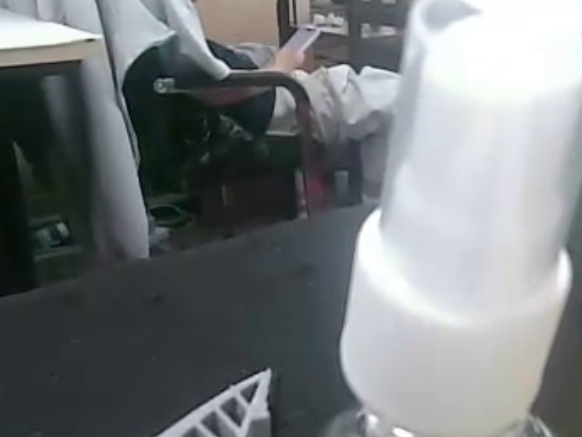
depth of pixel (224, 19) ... 2.694 metres
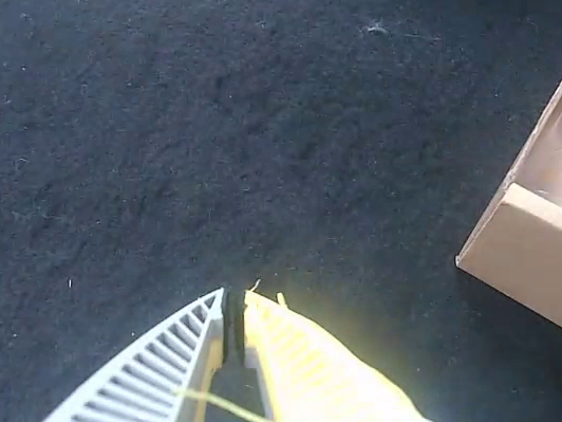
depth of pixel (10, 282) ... 0.209 metres
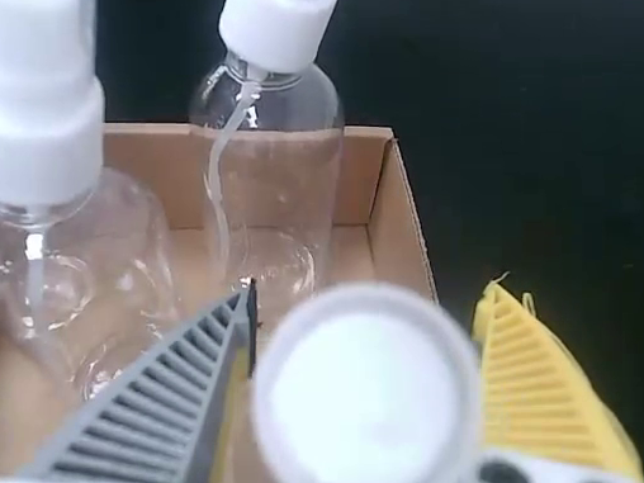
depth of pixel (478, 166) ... 0.279 metres
